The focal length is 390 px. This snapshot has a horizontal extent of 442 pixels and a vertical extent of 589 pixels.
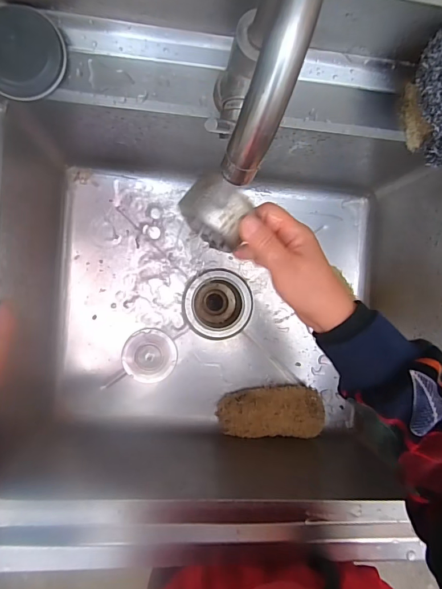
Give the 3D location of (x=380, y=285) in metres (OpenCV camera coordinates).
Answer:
(0.254, -0.014, 0.628)

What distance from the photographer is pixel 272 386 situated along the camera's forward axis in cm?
63.1

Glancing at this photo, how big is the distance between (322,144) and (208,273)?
0.861ft

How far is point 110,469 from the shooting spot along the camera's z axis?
599mm

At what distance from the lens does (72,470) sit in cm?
58.1

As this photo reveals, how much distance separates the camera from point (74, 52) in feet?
1.321

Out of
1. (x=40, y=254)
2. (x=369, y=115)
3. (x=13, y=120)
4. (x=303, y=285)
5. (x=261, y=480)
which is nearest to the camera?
(x=303, y=285)

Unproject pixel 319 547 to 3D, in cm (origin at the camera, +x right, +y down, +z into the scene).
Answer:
(11.5, 29.4, 45.8)

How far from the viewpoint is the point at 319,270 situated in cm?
32.1

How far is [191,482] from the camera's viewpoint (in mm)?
618

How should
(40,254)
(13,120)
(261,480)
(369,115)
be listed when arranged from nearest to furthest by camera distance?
(13,120), (369,115), (40,254), (261,480)

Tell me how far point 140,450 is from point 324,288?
439mm

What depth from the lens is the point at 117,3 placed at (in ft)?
1.235

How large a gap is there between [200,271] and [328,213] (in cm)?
23.6

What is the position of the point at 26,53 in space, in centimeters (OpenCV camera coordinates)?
(-18.4, -22.9, 37.3)

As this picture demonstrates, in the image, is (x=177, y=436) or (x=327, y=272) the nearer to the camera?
(x=327, y=272)

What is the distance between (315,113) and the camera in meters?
0.431

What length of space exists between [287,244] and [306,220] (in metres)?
0.346

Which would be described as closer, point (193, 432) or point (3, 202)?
point (3, 202)

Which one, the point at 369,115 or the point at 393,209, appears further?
the point at 393,209

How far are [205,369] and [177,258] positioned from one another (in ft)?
0.610

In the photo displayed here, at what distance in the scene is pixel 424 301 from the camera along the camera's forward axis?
0.509m

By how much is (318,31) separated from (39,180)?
1.196ft
